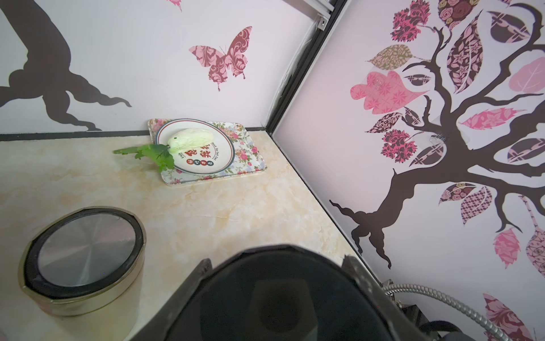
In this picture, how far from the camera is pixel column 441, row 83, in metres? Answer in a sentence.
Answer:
Pixel column 441, row 83 sits 0.45 metres from the camera.
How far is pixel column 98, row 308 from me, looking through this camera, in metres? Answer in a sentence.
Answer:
Pixel column 98, row 308 has a depth from the camera of 0.13 metres.
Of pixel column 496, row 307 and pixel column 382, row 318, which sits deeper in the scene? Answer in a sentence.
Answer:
When pixel column 496, row 307 and pixel column 382, row 318 are compared by camera distance, the farther is pixel column 496, row 307.
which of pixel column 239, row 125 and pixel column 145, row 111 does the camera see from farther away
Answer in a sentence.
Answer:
In terms of distance to the camera, between pixel column 239, row 125 and pixel column 145, row 111 the larger belongs to pixel column 239, row 125.
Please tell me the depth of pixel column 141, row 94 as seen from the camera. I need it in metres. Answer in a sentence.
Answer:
Seen from the camera, pixel column 141, row 94 lies at a depth of 0.46 metres.
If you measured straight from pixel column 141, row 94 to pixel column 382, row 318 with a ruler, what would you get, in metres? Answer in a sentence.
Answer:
In the real scene, pixel column 141, row 94 and pixel column 382, row 318 are separated by 0.57 metres, point to point.
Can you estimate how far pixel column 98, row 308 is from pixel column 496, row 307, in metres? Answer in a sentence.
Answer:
Measured point to point, pixel column 496, row 307 and pixel column 98, row 308 are 0.73 metres apart.
